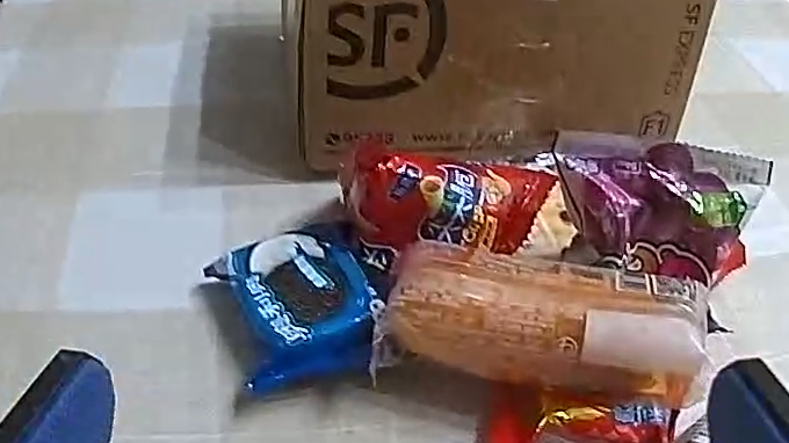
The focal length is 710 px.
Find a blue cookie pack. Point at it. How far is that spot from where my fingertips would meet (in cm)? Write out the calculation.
Where the fingertips would meet: at (411, 338), depth ≈ 13.1 cm
Blue cookie pack: at (303, 291), depth ≈ 29.3 cm
Ahead = object depth - fingertip depth = 29.3 - 13.1 = 16.2 cm
Right of the fingertips ≈ -4.5 cm
Down from the fingertips ≈ 2.3 cm
Straight-line distance = √(ahead² + right² + down²) = √(16.2² + (-4.5)² + 2.3²) = 17.0 cm
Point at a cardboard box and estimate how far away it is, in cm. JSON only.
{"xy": [439, 19], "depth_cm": 34.1}
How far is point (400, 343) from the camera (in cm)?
26.5
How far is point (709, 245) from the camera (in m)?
0.298
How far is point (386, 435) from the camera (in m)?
0.272
